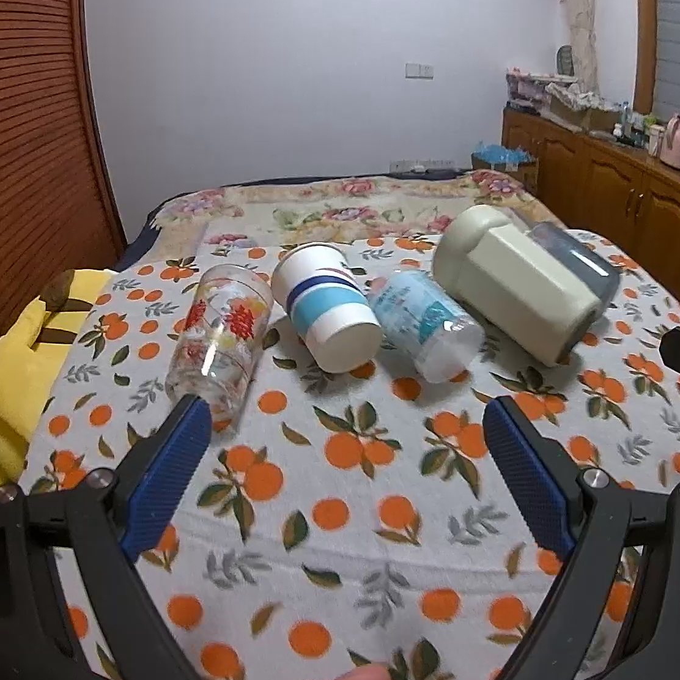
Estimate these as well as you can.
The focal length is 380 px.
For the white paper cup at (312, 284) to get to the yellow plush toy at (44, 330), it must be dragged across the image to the left.
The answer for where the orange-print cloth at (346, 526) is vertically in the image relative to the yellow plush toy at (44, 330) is down.
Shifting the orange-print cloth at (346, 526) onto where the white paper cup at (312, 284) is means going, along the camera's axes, 2.5 cm to the left, 13.7 cm up and 9.1 cm forward.
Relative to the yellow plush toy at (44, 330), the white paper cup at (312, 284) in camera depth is closer.
